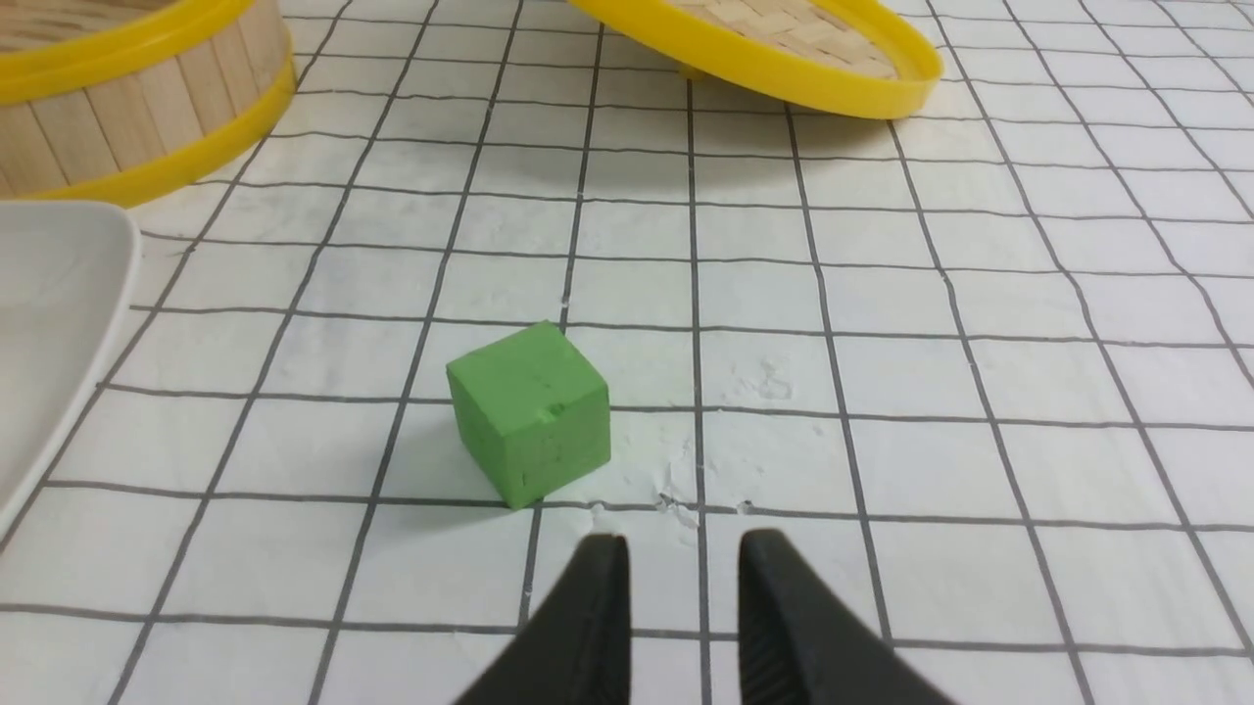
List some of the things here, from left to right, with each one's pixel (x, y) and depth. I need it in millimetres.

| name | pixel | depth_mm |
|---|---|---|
| white bowl | [69, 269] | 316 |
| yellow wooden basket | [126, 103] | 346 |
| green cube | [531, 410] | 241 |
| yellow woven tray | [857, 58] | 445 |

